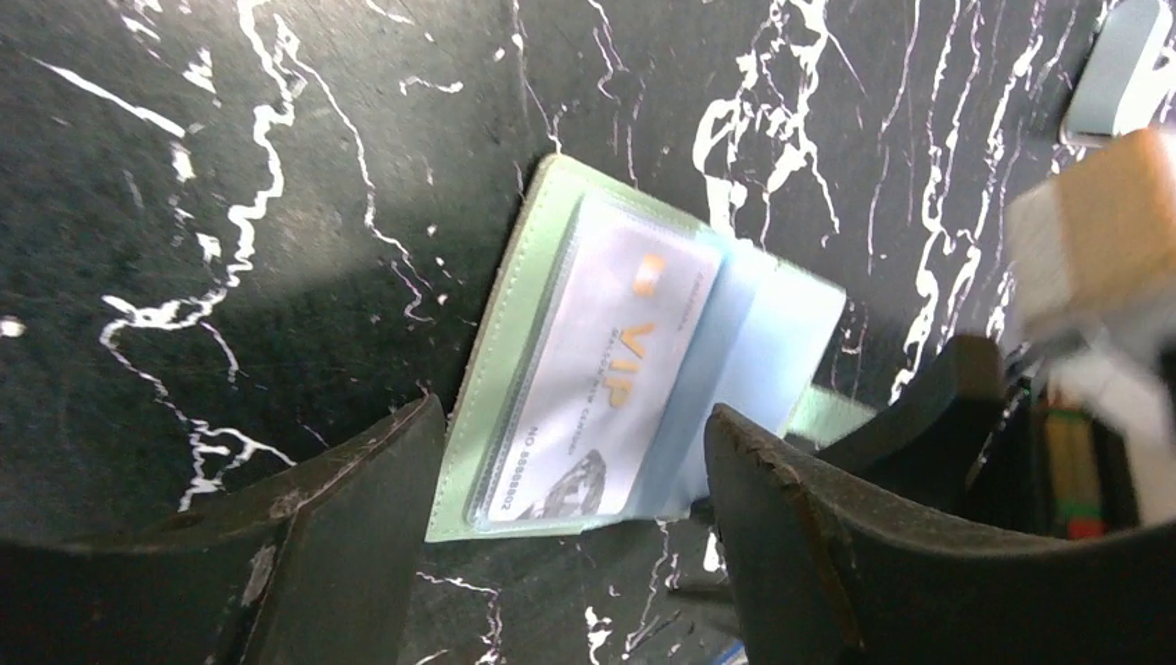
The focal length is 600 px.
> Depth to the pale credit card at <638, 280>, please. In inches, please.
6.6
